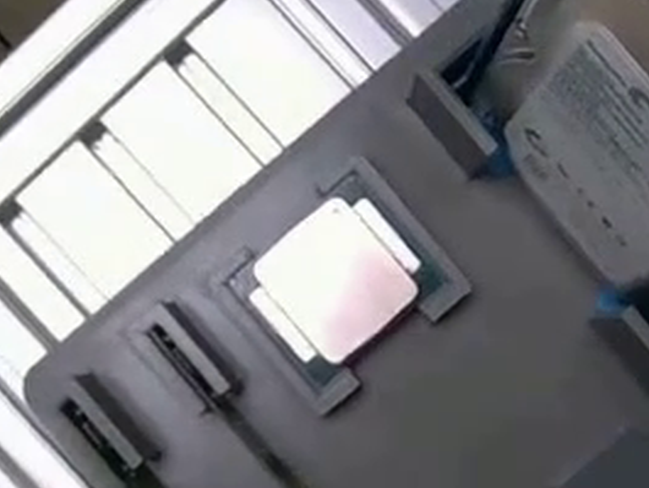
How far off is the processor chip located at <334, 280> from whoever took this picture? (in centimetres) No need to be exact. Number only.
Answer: 30
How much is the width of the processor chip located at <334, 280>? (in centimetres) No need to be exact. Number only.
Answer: 5
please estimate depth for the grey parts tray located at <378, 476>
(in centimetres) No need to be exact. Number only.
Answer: 32
